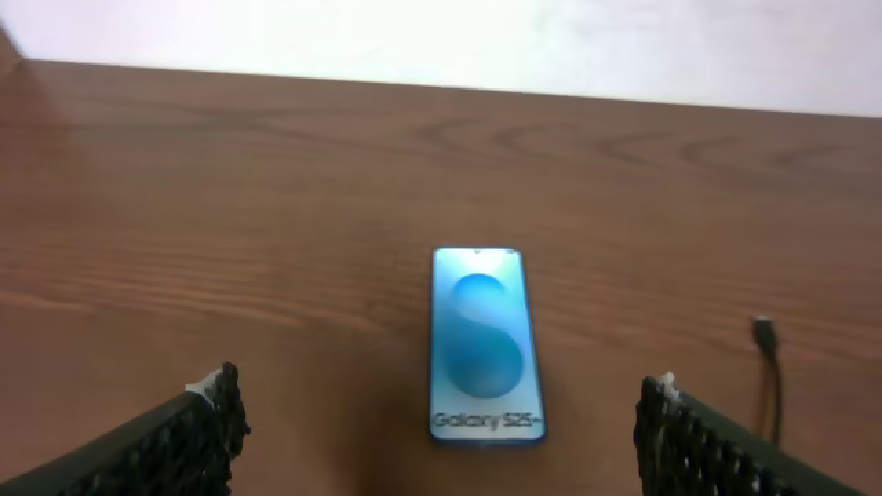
[request] How far does the hand need to go straight ahead to be even with the phone @ (485, 387)?
[A] 32.5 cm
[B] 7.3 cm
[C] 15.4 cm
[reply] C
[request] Is the phone @ (485, 387) on the left or right of the gripper as seen in the photo?
[A] left
[B] right
[reply] B
